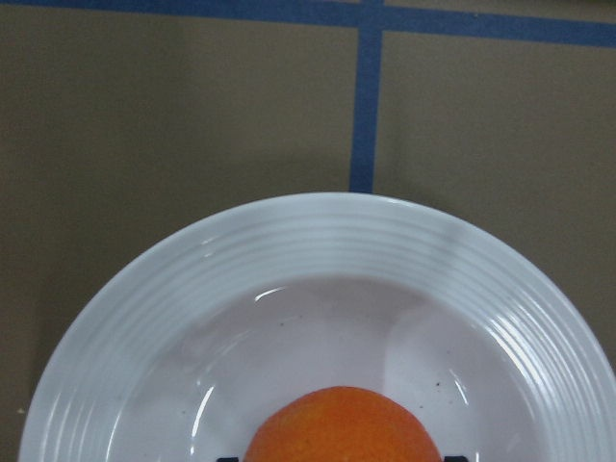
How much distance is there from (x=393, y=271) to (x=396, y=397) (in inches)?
2.23

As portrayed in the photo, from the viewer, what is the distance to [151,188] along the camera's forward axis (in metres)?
0.183

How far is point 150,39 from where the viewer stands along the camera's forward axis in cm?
18.0

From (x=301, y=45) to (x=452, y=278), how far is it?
0.360 ft

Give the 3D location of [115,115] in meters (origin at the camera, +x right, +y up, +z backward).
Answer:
(-0.078, 0.048, -0.181)

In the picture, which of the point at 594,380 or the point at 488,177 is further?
the point at 488,177

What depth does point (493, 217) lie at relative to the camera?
188 millimetres

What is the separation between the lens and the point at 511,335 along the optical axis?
0.516ft

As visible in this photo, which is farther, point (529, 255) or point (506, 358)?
point (529, 255)

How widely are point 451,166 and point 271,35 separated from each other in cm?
9.1

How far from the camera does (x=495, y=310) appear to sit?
156 millimetres

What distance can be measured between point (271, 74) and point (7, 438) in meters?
0.187

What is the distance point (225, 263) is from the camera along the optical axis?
5.98 inches

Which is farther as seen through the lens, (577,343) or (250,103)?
(250,103)

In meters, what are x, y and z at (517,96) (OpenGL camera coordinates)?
(0.087, 0.057, -0.186)

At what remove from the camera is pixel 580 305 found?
0.191 m

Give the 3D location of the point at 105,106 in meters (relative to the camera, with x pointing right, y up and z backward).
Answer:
(-0.082, 0.052, -0.181)

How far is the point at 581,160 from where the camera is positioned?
188mm

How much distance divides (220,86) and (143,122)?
1.36 inches

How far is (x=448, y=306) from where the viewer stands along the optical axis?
0.158m

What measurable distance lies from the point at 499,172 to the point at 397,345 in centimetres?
8.3
